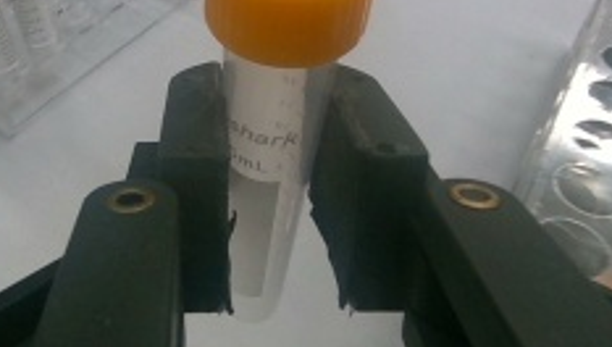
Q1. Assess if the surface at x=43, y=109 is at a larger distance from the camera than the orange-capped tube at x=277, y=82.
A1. yes

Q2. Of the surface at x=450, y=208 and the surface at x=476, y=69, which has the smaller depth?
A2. the surface at x=450, y=208

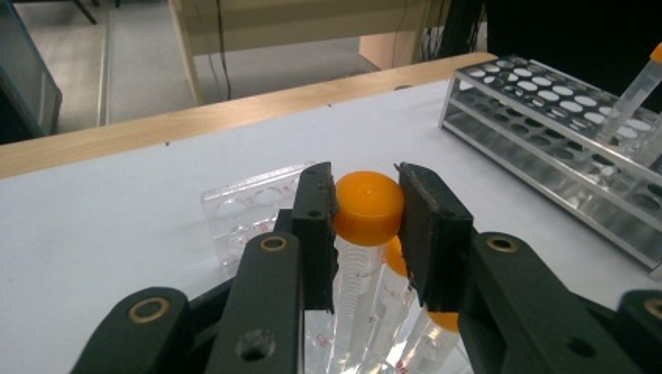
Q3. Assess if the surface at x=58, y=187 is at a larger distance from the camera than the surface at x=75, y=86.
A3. no

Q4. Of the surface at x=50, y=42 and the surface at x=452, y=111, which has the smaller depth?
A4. the surface at x=452, y=111

